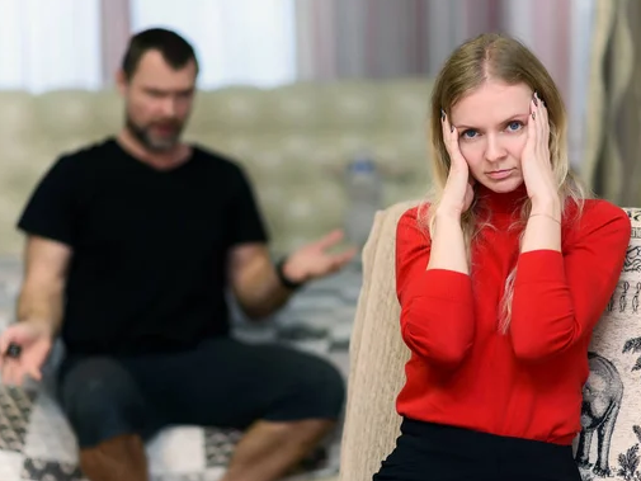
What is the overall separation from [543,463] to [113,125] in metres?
2.75

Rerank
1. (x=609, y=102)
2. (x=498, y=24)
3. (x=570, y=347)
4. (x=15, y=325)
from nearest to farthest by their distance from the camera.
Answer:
(x=570, y=347), (x=15, y=325), (x=609, y=102), (x=498, y=24)

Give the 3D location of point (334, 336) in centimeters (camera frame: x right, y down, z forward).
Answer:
(4, 26, 292)

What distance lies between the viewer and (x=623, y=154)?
343 centimetres

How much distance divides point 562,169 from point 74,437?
1308 mm

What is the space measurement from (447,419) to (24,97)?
9.23 ft

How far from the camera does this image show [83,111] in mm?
3860

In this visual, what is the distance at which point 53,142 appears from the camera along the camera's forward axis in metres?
3.88

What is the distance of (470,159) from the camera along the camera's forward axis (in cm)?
152

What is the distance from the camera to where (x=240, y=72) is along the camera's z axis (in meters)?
3.95

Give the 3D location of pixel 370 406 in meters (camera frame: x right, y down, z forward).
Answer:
(0.08, 0.26, 1.69)

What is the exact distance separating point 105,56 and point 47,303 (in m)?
1.65

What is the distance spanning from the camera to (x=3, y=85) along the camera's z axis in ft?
12.7

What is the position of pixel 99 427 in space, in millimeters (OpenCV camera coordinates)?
(-448, 379, 2195)

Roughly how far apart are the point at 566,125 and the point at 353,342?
51 cm

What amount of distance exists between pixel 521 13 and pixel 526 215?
2598mm

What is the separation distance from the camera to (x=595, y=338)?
5.18 feet

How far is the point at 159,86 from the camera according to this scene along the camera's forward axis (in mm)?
2660

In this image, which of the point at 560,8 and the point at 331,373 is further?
the point at 560,8

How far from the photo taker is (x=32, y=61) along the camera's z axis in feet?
12.6

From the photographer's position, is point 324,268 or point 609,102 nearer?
point 324,268

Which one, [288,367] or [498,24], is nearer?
[288,367]

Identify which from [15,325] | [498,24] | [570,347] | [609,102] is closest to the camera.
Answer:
[570,347]
